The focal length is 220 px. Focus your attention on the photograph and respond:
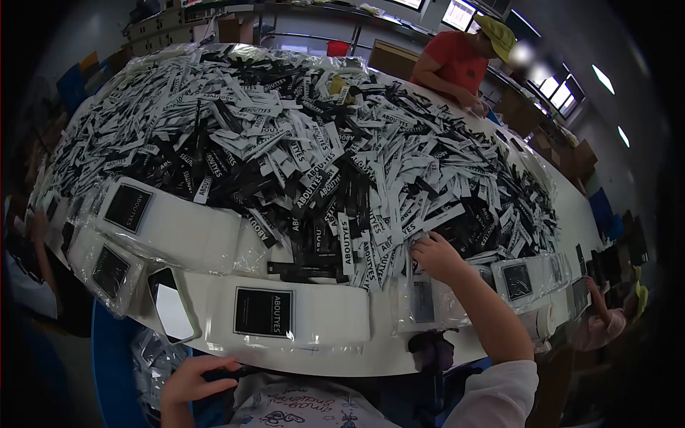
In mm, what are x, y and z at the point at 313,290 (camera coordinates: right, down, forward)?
(-43, 134, 362)

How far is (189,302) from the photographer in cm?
32.7

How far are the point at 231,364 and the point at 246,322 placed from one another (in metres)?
0.086

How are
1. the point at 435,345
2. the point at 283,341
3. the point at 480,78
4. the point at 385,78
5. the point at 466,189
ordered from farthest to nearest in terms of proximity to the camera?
the point at 480,78, the point at 385,78, the point at 466,189, the point at 435,345, the point at 283,341

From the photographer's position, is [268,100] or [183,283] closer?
[183,283]

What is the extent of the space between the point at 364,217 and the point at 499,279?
350mm

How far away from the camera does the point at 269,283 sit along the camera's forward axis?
35.4 centimetres

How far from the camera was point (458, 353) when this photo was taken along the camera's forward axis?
0.490 metres

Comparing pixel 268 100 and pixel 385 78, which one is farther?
pixel 385 78

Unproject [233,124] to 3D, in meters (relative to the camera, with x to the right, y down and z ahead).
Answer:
(-0.242, -0.203, 0.431)

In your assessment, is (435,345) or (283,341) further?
(435,345)

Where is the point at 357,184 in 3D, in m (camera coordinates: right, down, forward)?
(0.038, -0.061, 0.463)

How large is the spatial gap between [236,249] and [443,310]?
1.340ft

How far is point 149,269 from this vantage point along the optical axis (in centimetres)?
31.1

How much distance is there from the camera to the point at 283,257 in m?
0.409

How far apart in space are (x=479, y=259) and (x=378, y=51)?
2424 millimetres

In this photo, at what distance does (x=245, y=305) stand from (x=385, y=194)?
0.359 m

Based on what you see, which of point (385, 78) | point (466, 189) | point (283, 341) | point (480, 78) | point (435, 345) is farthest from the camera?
point (480, 78)

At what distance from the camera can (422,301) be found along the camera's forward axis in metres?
0.394

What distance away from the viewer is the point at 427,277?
1.377 ft

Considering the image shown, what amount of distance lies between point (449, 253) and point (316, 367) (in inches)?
12.32

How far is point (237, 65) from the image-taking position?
585 millimetres

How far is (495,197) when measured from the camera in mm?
475
